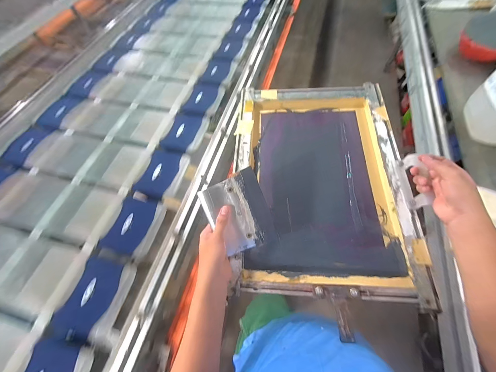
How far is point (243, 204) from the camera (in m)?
0.407
